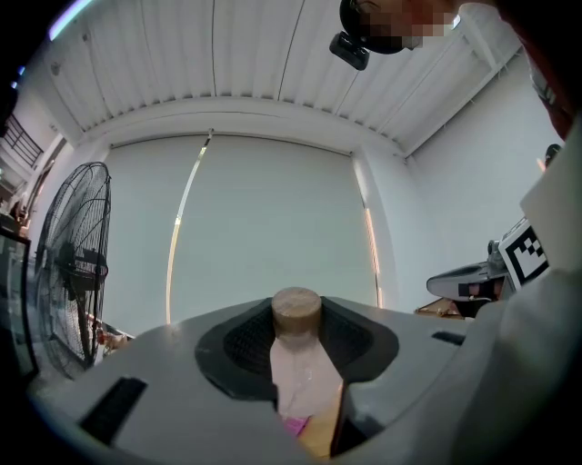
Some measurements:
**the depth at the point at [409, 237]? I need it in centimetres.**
117.6 cm

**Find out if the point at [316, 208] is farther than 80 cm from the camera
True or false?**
true

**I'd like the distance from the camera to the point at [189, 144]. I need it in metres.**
1.120 m

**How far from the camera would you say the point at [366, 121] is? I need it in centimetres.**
141.9 cm

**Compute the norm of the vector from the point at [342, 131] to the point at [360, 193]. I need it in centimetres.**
79.9 cm

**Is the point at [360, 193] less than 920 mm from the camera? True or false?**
false

